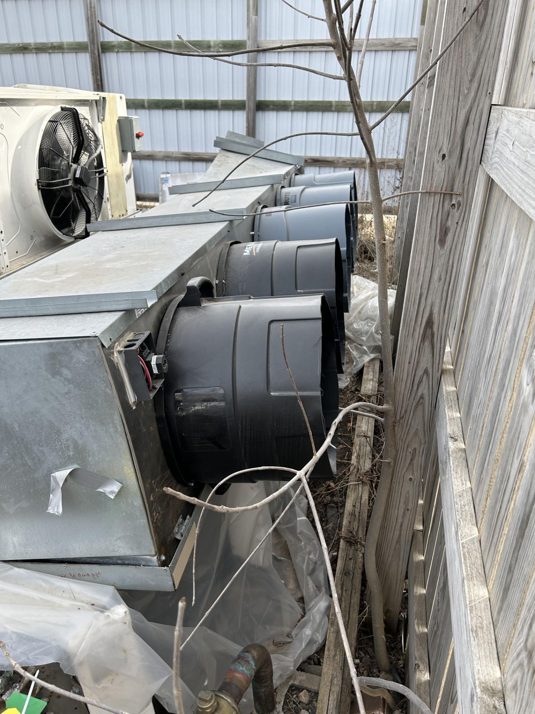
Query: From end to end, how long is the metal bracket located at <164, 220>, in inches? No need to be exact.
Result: It's 29 inches long.
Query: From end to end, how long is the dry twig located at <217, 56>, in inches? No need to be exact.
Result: It's 27 inches long.
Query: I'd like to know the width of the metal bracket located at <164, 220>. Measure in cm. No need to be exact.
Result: The metal bracket located at <164, 220>: about 5 centimeters.
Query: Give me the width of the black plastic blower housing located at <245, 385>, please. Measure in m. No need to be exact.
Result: About 0.55 meters across.
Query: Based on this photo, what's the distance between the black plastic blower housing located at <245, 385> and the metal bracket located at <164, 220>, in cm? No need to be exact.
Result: Roughly 124 centimeters.
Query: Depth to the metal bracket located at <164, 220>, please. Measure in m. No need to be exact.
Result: The metal bracket located at <164, 220> sits about 3.09 meters away.
